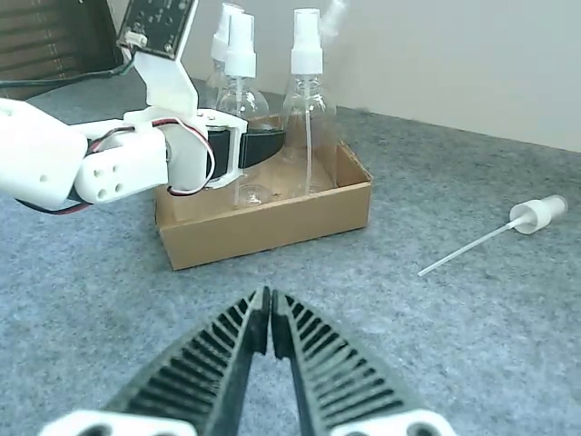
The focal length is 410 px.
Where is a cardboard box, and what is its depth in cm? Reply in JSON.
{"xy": [202, 229], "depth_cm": 27.6}
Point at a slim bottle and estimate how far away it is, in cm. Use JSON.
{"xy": [216, 84], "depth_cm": 33.3}
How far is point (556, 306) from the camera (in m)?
0.253
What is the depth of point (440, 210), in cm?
33.5
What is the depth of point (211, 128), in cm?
24.8
